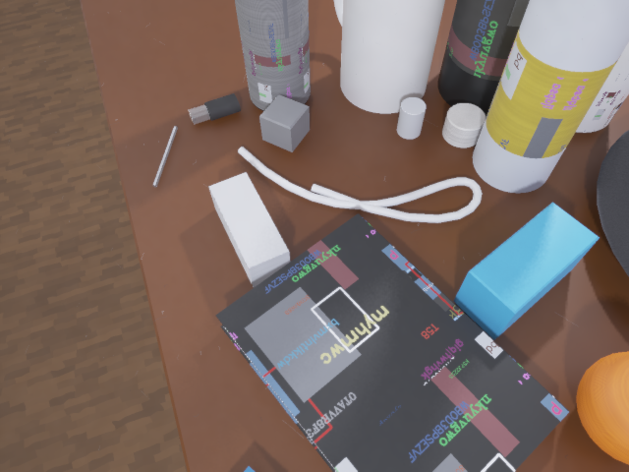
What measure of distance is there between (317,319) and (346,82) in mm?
218

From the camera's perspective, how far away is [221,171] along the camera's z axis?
1.331ft

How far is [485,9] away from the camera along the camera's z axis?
35.8 cm

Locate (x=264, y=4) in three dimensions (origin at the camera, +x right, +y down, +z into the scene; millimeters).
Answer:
(-34, -157, 347)

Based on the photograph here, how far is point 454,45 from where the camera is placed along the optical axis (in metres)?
0.403

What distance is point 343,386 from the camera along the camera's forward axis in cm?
29.5

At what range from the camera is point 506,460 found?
27.3 centimetres

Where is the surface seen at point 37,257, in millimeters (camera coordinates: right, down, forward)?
(-655, 50, 1211)

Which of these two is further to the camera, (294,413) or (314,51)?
(314,51)

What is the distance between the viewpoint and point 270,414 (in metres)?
0.306

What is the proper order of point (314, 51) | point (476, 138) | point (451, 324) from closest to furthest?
point (451, 324)
point (476, 138)
point (314, 51)

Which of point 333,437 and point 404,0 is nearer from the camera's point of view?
point 333,437

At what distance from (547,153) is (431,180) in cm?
8.4

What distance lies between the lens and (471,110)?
0.408 metres

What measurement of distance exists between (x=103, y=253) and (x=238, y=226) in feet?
3.217

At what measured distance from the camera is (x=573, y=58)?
0.287 m

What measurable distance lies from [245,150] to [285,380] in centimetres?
19.2
